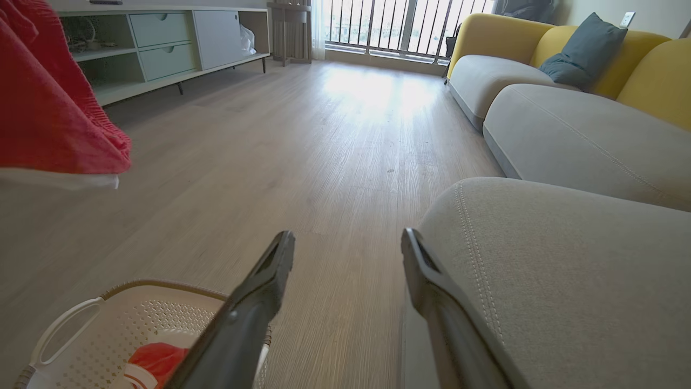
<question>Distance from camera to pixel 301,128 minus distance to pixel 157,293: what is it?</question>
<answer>Looks like 1013 millimeters.</answer>
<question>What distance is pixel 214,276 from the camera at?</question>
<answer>Approximately 640 millimeters.</answer>
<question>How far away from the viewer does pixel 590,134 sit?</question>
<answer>It's about 710 millimeters away.</answer>
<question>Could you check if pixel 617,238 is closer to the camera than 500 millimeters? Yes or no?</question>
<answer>yes</answer>
